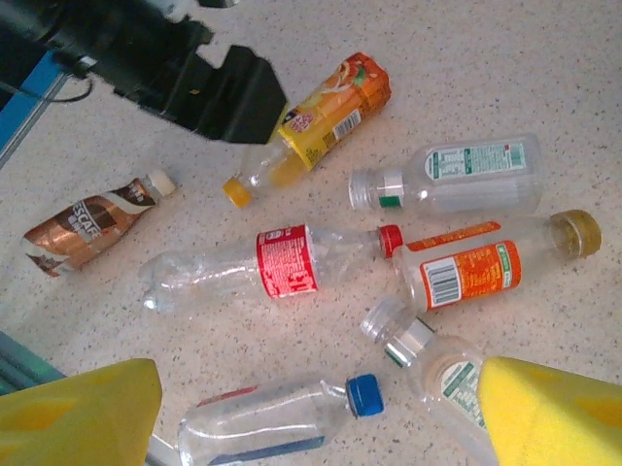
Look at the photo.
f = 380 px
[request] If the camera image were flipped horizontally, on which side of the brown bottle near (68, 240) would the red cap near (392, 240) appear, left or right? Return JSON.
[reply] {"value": "left"}
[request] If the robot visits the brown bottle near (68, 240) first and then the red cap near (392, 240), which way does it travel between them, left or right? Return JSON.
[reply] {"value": "right"}
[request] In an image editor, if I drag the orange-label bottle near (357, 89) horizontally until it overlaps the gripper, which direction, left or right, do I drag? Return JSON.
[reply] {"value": "left"}
